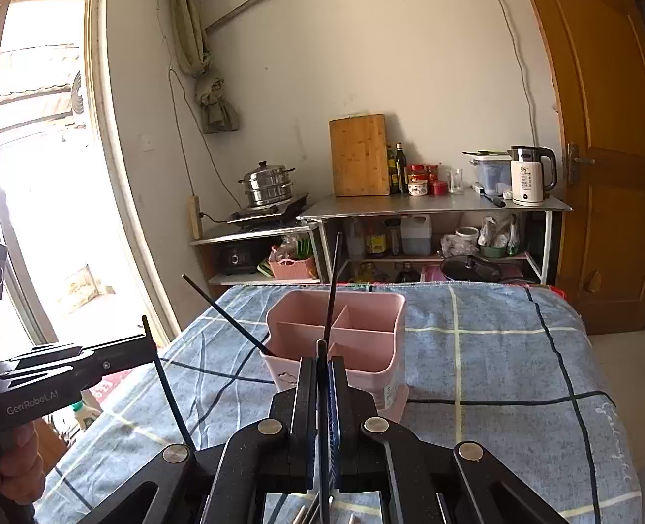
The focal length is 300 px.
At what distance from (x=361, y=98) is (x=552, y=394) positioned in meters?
1.58

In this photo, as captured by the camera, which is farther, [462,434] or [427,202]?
[427,202]

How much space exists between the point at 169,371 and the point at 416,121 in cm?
153.5

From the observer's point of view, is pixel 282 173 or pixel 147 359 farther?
pixel 282 173

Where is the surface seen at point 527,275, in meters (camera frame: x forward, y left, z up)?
(1.236, -0.999, -0.041)

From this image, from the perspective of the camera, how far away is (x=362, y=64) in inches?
54.23

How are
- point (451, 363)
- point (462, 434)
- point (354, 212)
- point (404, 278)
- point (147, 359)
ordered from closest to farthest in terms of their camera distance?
1. point (147, 359)
2. point (462, 434)
3. point (451, 363)
4. point (354, 212)
5. point (404, 278)

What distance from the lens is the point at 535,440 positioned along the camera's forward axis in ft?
0.74

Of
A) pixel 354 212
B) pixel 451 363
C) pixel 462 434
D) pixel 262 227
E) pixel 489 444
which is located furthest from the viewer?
pixel 262 227

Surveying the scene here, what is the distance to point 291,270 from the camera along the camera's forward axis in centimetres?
143.6

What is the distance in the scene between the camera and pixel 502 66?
1.12m

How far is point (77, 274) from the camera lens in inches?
117.08

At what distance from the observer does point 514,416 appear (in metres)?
0.27

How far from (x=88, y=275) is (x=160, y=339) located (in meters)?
2.72

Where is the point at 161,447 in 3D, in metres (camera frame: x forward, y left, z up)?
(0.310, 0.219, -0.246)

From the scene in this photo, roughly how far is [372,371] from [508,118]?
156.6cm

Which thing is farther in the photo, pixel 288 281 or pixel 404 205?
pixel 288 281

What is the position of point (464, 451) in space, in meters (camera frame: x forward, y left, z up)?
(0.060, -0.037, -0.048)

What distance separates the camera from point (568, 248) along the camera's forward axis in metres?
1.05

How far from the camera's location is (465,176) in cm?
142.7

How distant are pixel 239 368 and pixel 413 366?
271mm

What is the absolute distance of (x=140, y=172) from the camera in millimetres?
1234

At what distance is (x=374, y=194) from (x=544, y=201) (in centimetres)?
86.0
